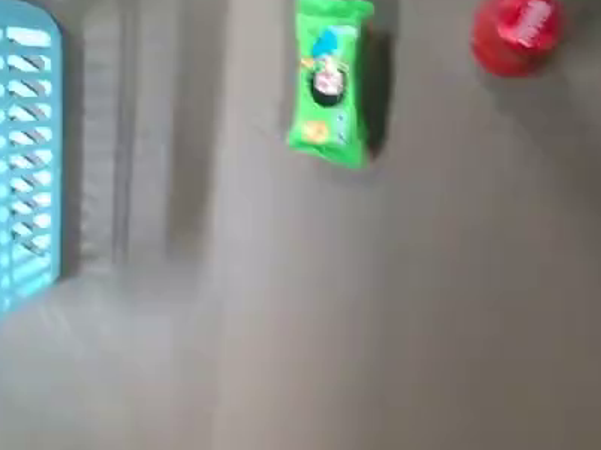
**From the surface at [427, 36], how far is the surface at [549, 279]? Tell me briefly.**
Around 22.0 cm, point to point.

**How far is it from the spot at [516, 30] over to the snack at [331, 96]? Tell me briefly.**
Close to 19.2 cm.

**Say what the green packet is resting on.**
The green packet is resting on a plain greyish-brown surface.

**Guess how far the snack at [331, 96] is from the lens. Tell me briefly.**
It's about 44.5 cm away.

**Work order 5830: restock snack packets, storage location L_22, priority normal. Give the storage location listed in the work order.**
The storage location listed is L_22.

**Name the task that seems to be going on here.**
Possibly sorting items into a basket

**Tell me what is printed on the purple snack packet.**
The packet is green rather than purple, and it has a colourful cartoon-like design printed on it.

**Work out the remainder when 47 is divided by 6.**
The remainder is 5

**Given the spot at [516, 30] and the surface at [106, 94], return the one farther from the camera. Tell me briefly.**
I'd go with the surface at [106, 94].

